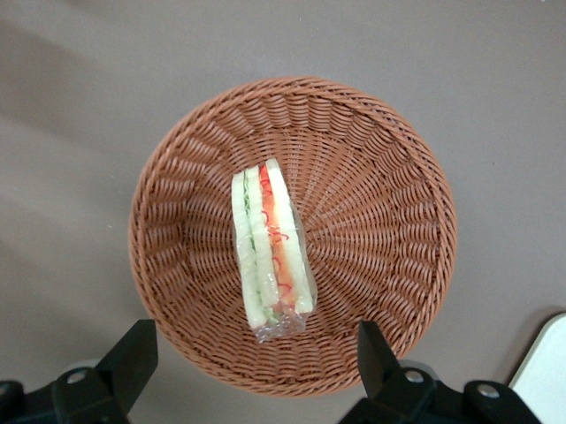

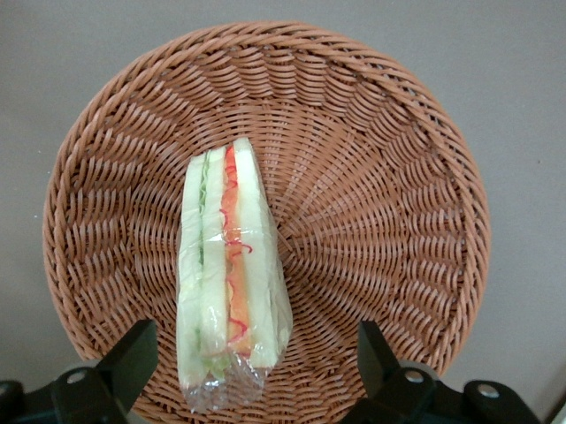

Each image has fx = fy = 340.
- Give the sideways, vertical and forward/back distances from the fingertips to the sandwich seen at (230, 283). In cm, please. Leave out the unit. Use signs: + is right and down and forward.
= [-1.6, -1.7, 1.3]
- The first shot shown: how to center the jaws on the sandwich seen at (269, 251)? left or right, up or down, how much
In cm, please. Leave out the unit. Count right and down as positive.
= [0.1, -1.0]
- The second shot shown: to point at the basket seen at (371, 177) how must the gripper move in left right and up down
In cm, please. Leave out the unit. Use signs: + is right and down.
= [7.6, -6.6]
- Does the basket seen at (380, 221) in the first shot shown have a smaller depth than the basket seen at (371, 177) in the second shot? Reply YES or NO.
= NO.
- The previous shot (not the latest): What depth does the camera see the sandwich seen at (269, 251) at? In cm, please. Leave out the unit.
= 25.9
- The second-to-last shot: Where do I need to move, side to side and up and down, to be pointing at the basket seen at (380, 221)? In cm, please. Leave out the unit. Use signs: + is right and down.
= [10.7, -1.8]
